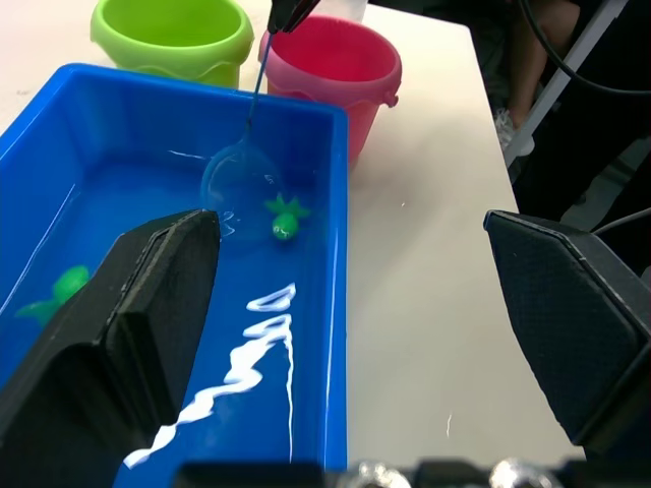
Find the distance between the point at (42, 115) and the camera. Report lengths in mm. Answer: 233 mm
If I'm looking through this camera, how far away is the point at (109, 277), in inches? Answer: 2.5 in
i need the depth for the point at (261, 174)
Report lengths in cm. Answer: 29.6 cm
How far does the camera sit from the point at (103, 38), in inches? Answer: 10.6 in
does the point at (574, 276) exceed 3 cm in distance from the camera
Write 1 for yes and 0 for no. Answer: 1
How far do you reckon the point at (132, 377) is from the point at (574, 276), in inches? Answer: 2.9 in
